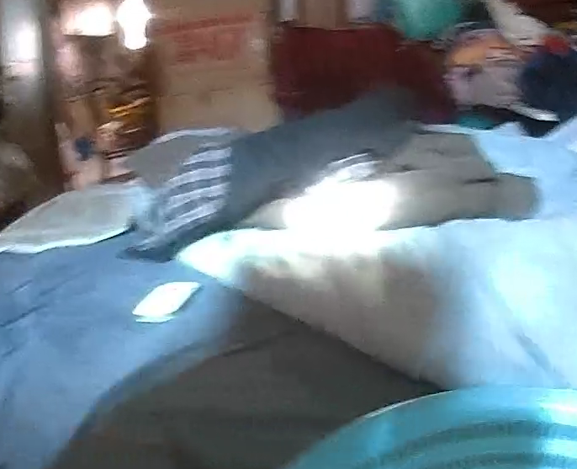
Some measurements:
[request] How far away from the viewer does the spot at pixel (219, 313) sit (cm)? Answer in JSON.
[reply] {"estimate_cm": 72.7}
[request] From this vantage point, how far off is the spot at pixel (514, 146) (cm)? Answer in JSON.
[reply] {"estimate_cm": 119.7}
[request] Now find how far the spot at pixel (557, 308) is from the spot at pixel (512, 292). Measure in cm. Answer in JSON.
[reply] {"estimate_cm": 8.0}
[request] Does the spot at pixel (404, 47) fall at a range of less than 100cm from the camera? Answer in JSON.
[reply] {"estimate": false}
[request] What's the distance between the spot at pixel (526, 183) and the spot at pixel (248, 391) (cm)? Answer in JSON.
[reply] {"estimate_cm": 75.8}
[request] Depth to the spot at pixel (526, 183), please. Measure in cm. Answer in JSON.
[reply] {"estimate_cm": 100.0}
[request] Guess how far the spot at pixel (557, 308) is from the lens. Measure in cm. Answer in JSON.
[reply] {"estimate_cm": 49.2}
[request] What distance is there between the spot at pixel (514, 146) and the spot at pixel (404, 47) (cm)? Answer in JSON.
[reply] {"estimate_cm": 72.4}
